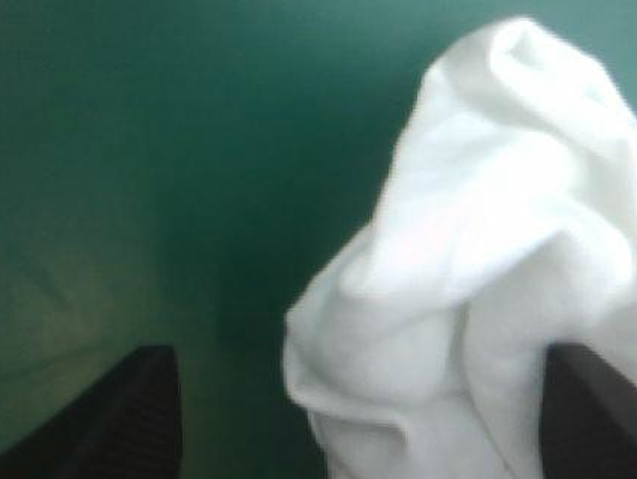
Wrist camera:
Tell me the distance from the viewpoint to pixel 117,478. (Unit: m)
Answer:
0.10 m
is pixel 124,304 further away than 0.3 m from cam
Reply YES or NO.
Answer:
NO
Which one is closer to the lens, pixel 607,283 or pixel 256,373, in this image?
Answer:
Pixel 607,283
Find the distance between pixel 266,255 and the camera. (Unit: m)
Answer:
0.14 m
